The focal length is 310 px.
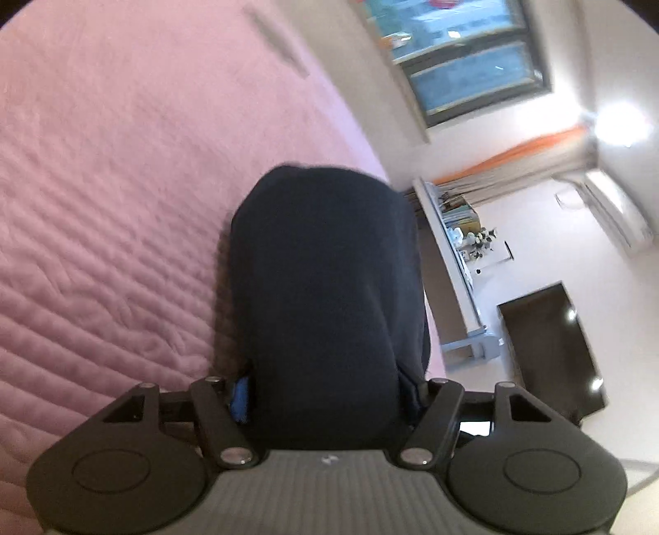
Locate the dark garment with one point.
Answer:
(324, 280)

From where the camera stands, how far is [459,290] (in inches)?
66.76

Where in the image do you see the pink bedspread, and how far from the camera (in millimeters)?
(103, 205), 101 millimeters

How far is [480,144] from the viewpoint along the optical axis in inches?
83.33

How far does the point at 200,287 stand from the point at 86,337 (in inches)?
2.70

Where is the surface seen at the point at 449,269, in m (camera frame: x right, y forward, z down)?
(0.740, 1.795, -0.150)

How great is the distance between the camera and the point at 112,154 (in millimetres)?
108

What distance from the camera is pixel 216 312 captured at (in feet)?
0.50

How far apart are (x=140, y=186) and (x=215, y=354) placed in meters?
0.09

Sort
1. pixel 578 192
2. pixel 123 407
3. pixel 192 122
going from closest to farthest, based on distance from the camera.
1. pixel 123 407
2. pixel 192 122
3. pixel 578 192

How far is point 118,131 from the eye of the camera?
0.11 meters

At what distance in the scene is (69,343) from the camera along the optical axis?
0.249ft

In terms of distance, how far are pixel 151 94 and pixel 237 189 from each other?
3.73 inches

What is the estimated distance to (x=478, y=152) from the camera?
7.144 feet

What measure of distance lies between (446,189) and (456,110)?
0.70 meters

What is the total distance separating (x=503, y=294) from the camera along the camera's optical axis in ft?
6.77

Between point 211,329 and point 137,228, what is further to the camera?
point 211,329

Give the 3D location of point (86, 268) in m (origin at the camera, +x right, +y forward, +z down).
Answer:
(-0.090, 0.089, -0.009)

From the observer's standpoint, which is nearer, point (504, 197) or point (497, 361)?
point (497, 361)
